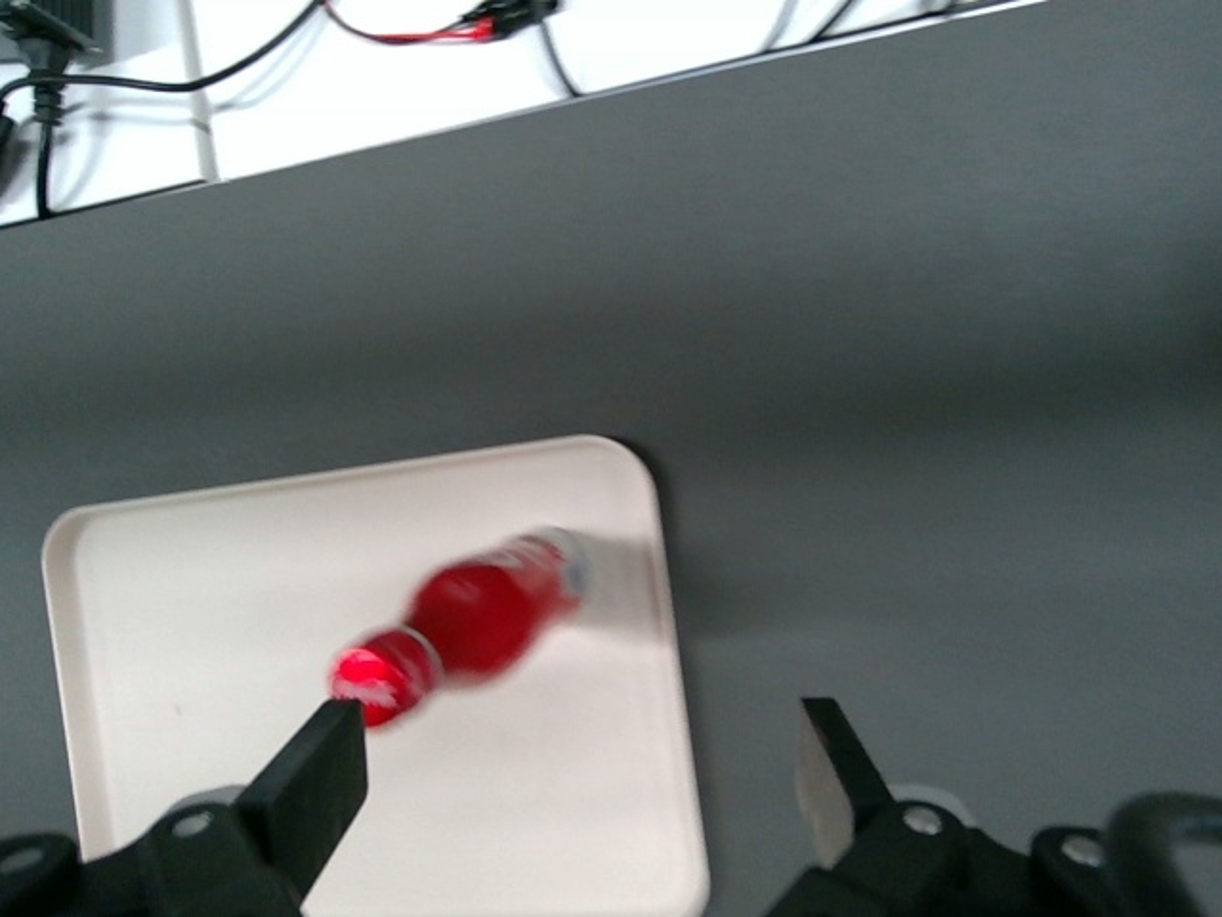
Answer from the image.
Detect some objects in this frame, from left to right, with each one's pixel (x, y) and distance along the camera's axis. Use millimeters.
1. white tray: [195, 633], 434 mm
2. red bottle: [472, 619], 270 mm

